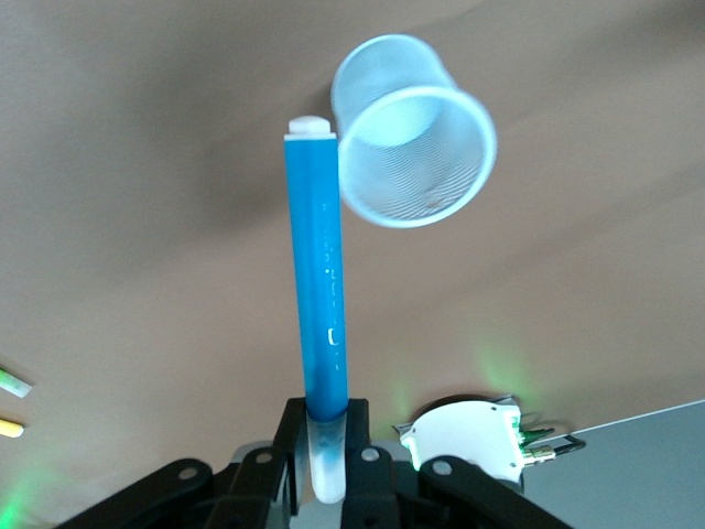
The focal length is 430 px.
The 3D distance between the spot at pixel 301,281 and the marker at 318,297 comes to 0.007 meters.
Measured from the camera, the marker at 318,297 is 0.134 meters away.
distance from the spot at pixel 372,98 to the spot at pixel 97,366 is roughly 0.470 meters
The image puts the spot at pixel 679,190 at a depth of 0.390 meters.
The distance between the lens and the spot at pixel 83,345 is 0.475 meters.
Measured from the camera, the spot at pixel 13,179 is 0.332 meters away.
